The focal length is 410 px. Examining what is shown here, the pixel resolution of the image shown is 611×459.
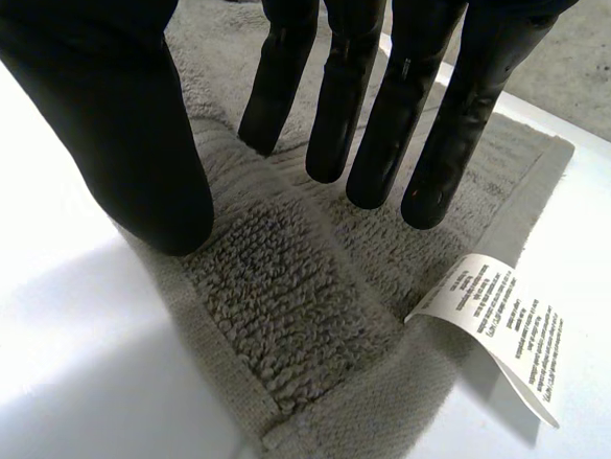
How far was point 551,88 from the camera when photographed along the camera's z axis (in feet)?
1.983

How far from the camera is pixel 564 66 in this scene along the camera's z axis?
0.589 metres

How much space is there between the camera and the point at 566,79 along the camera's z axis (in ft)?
1.942

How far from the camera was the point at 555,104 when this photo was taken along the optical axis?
1.989 feet

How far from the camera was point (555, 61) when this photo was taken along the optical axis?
594 mm

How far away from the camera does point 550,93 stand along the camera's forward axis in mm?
607

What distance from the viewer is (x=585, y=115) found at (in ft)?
1.932

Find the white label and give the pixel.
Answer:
[503, 322]

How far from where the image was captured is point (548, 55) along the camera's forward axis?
0.596 m
